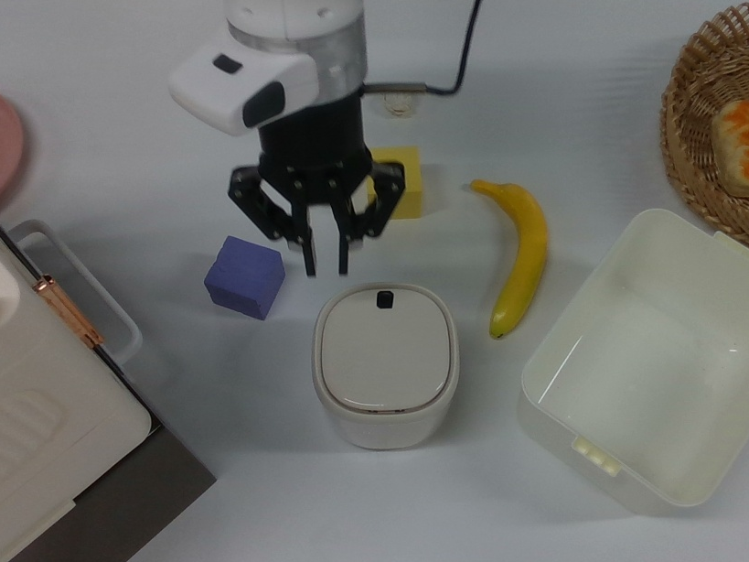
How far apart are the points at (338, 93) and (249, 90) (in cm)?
6.3
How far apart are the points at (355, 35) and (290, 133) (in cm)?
8.0
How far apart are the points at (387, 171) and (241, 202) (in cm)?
11.2
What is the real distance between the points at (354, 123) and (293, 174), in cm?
6.9
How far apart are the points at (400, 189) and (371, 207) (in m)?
0.04
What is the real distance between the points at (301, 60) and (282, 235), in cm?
18.5
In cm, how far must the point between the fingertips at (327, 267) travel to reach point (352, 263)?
2.5
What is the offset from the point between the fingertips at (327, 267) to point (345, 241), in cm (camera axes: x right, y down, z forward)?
1.8, -2.1, -3.7
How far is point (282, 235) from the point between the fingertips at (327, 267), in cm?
5.4
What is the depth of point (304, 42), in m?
0.49
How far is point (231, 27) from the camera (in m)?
0.50
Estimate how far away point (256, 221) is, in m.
0.62
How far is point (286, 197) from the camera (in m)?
0.61
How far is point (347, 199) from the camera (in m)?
0.61
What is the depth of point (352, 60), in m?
0.52
